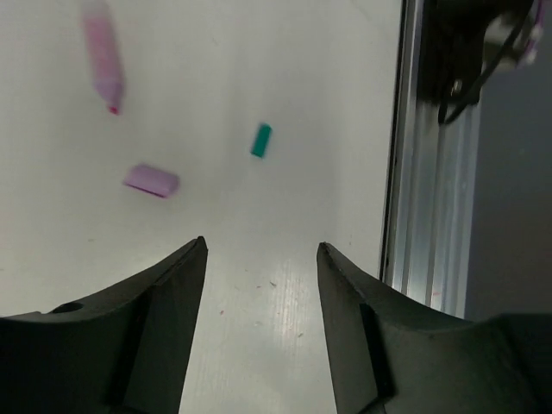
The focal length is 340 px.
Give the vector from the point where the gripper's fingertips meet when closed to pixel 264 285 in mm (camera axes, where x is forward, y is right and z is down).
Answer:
(184, -4, 58)

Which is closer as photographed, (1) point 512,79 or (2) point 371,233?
(2) point 371,233

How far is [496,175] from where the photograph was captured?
38.6 centimetres

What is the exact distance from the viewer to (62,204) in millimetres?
303

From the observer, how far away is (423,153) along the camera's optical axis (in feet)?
1.205

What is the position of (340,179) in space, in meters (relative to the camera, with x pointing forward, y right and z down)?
(0.351, 0.068, -0.031)

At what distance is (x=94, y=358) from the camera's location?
2.29 inches

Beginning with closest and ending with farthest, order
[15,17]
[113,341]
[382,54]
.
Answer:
[113,341] < [15,17] < [382,54]

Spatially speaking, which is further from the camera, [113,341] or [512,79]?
[512,79]

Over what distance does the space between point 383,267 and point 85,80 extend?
34.6 centimetres

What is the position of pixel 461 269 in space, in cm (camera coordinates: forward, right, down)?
(37.1, 20.7, 6.7)

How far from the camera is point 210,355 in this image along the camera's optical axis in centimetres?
32.3

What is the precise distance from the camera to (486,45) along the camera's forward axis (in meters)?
0.345

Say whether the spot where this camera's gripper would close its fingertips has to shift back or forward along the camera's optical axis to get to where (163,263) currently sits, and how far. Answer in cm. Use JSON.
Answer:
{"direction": "back", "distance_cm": 3.6}

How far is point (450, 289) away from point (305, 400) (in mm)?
195

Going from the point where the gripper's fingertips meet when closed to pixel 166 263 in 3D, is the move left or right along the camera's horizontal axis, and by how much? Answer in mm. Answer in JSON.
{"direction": "left", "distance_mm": 30}

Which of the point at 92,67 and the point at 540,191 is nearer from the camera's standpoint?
the point at 92,67

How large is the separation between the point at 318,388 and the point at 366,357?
0.310 meters

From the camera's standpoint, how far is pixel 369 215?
0.356 m

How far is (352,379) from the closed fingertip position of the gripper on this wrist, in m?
0.075

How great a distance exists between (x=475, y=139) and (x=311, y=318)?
273mm

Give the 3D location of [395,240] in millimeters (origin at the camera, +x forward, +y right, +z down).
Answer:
(358, 128, 33)

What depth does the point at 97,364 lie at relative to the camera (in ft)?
0.196

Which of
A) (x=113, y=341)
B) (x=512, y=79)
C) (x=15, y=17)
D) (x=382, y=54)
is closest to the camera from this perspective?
(x=113, y=341)

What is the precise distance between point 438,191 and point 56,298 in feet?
1.297

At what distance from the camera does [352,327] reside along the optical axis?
84 millimetres

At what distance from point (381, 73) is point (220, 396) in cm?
37.0
